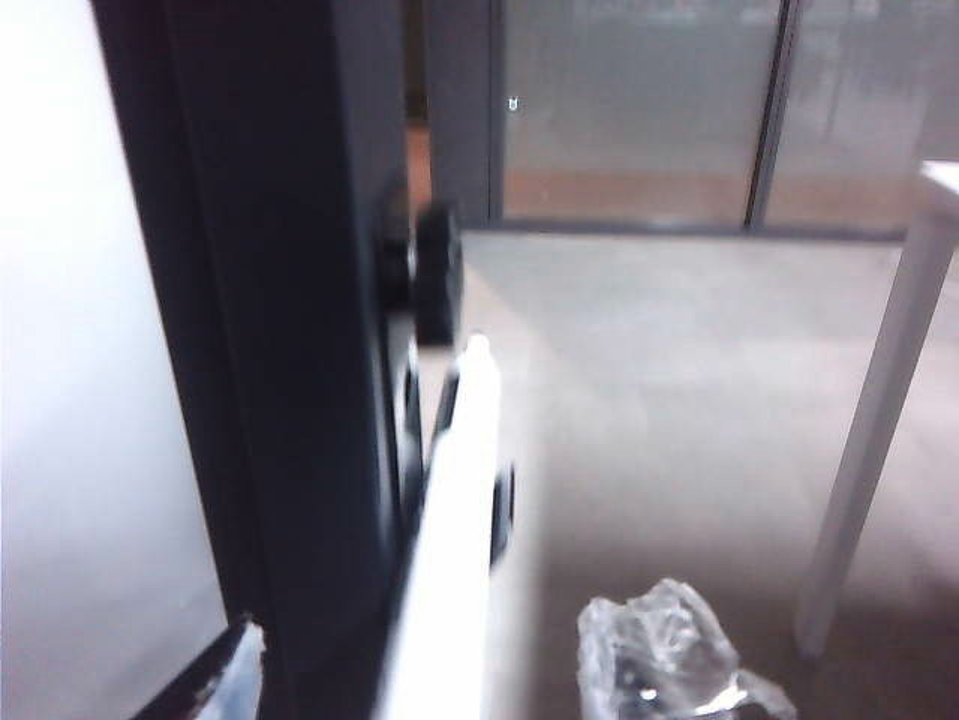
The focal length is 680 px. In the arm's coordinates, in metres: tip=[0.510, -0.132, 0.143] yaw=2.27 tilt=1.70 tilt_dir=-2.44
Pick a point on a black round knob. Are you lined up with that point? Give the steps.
Black round knob: at (436, 278)
Going straight down, the gripper lands at: (426, 669)
Offset right in the image ≈ 0.000 m
Offset up in the image ≈ 0.025 m
Image right, in the arm's axes = (cos(yaw), sin(yaw)) = (cos(2.27), sin(2.27)) = (-0.644, 0.765)
Image up, in the arm's axes = (-sin(yaw), cos(yaw)) = (-0.765, -0.644)
Move = offset right * image right + offset up * image up = 0.000 * (-0.644, 0.765) + 0.025 * (-0.765, -0.644) = (-0.019, -0.016) m
New position = tip + move = (0.510, -0.132) + (-0.019, -0.016) = (0.491, -0.148) m
Distance to move = sqrt((-0.019)^2 + (-0.016)^2) = 0.025 m
Lined up (within 0.02 m)? 0.025 >= 0.02, so no
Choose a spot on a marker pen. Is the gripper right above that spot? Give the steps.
Marker pen: at (457, 512)
Going straight down, the gripper lands at: (426, 669)
Offset right in the image ≈ 0.002 m
Offset up in the image ≈ 0.032 m
Image right, in the arm's axes = (cos(yaw), sin(yaw)) = (cos(2.27), sin(2.27)) = (-0.644, 0.765)
Image up, in the arm's axes = (-sin(yaw), cos(yaw)) = (-0.765, -0.644)
Move = offset right * image right + offset up * image up = 0.002 * (-0.644, 0.765) + 0.032 * (-0.765, -0.644) = (-0.026, -0.019) m
New position = tip + move = (0.510, -0.132) + (-0.026, -0.019) = (0.484, -0.151) m
Distance to move = sqrt((-0.026)^2 + (-0.019)^2) = 0.032 m
Lined up (within 0.02 m)? 0.032 >= 0.02, so no
